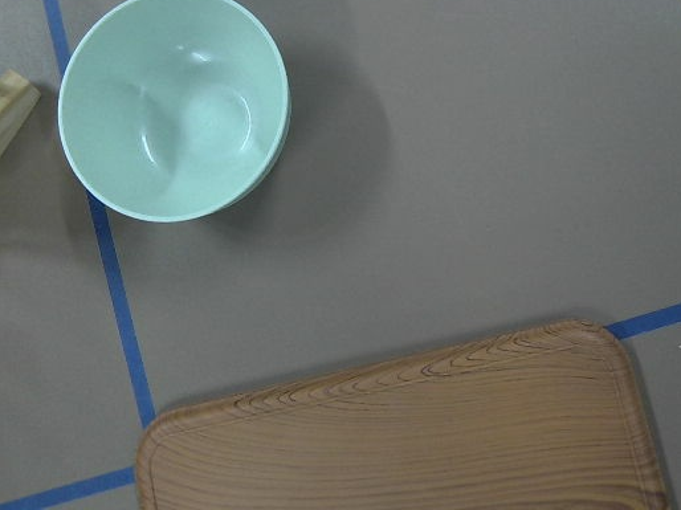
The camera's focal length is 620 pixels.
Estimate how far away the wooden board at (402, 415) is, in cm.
36.3
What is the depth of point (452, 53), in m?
0.393
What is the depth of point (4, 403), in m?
0.393
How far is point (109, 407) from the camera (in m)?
0.386
